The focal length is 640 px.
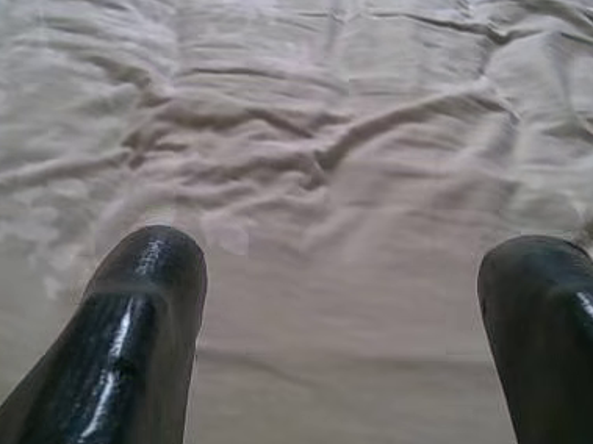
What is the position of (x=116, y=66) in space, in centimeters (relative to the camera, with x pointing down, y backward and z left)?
(-12.0, -48.8, 14.0)

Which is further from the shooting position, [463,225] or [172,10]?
[172,10]

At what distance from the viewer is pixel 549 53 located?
0.605 metres

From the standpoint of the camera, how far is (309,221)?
0.403m

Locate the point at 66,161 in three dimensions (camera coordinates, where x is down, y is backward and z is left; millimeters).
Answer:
(-39, -408, 149)

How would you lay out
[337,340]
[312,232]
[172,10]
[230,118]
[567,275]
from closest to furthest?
[567,275] → [337,340] → [312,232] → [230,118] → [172,10]

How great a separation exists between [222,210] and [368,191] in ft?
0.332

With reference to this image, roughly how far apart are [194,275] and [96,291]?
0.066 ft

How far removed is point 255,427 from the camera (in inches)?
11.84

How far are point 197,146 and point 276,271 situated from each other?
12.1 cm

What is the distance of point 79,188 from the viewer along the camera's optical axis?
39.4cm

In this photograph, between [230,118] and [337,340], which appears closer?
[337,340]

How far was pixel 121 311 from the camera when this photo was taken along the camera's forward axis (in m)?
0.071

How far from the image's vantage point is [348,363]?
0.333 meters

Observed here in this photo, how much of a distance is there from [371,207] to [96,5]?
31.5cm

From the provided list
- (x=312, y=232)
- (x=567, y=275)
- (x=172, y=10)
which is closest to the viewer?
(x=567, y=275)

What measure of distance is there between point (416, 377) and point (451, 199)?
0.148 metres

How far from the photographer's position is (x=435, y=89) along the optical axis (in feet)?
1.742

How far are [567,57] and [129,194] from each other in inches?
17.49

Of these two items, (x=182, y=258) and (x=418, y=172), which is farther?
(x=418, y=172)

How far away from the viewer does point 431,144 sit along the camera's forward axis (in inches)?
18.75

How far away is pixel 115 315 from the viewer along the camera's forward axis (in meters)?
0.071

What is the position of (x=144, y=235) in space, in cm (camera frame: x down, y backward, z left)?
(0.2, -10.1, 2.4)
